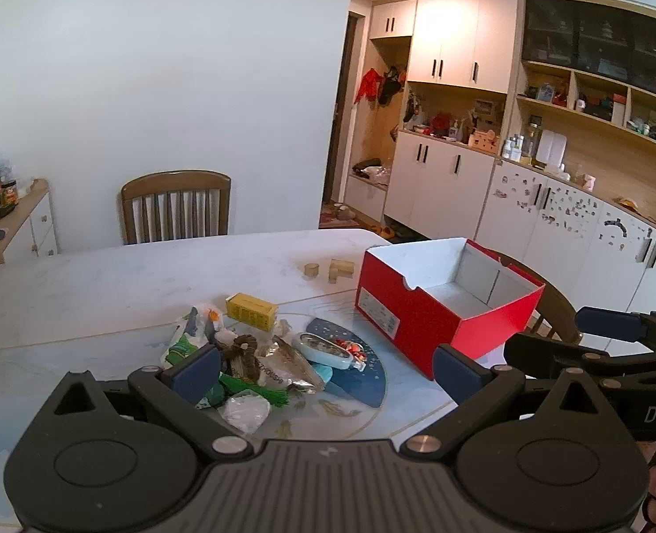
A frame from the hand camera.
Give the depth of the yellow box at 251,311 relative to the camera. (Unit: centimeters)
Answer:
Roughly 48.5 cm.
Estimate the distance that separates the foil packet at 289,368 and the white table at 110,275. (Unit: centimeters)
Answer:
I get 42.9 cm.
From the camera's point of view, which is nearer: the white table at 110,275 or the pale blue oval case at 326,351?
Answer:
Pretty sure it's the pale blue oval case.
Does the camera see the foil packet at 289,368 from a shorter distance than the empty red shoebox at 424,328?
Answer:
yes
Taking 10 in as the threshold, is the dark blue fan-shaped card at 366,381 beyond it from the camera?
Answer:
yes
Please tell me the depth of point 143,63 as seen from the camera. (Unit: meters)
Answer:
The depth is 0.946 m.
